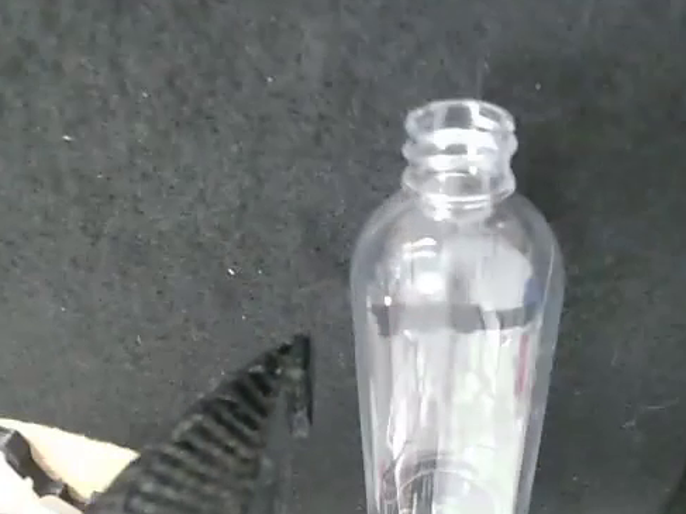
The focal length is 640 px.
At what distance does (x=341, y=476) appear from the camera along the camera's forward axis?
0.198 m

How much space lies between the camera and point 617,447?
168 millimetres

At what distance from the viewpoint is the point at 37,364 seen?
19.8 centimetres

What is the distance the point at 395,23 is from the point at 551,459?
0.124m

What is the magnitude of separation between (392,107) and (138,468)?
8.1 centimetres

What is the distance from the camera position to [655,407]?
0.518ft

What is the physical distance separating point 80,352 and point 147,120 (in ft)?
0.270

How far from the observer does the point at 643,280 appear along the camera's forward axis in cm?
13.9

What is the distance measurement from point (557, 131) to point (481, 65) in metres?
0.020

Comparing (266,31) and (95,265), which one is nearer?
(266,31)

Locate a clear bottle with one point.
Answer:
(457, 364)

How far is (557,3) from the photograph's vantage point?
4.43 inches

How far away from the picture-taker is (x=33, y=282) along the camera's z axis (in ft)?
0.587

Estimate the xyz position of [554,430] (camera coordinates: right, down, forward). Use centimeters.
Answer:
(5.7, 4.7, 16.9)

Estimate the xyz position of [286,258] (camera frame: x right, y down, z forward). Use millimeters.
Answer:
(-14, 0, 158)

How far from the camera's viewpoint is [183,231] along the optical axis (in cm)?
16.0

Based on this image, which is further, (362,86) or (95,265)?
(95,265)
